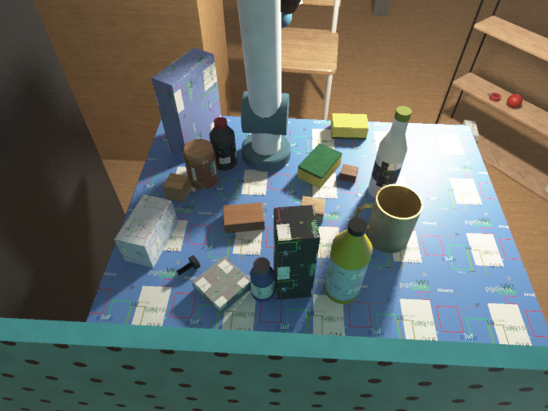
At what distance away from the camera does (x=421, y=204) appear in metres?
0.809

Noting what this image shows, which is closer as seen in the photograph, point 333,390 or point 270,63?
point 333,390

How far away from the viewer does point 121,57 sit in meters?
1.820

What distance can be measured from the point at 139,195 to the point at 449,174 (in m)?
0.753

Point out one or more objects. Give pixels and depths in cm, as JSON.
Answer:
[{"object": "jar", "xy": [201, 164], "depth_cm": 91.9}, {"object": "mug", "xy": [387, 226], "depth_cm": 81.0}, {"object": "bolt", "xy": [189, 265], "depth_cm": 82.8}, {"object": "box", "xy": [222, 285], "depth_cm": 78.8}]

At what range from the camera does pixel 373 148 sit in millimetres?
1081

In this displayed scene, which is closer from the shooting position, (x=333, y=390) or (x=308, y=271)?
(x=333, y=390)

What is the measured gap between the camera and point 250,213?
2.958ft

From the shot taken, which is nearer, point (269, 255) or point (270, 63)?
point (270, 63)

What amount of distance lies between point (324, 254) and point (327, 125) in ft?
1.406

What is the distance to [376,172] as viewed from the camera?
0.921m

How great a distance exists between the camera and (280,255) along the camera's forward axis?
0.682 meters

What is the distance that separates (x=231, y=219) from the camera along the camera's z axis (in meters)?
0.890

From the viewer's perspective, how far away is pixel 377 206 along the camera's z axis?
2.643 ft

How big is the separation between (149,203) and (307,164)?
37.3 cm

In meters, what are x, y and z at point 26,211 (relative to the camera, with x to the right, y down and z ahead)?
(-0.577, 0.014, 0.972)

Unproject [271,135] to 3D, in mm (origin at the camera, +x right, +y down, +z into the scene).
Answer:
(-5, -163, 969)

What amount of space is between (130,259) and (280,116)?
1.439ft
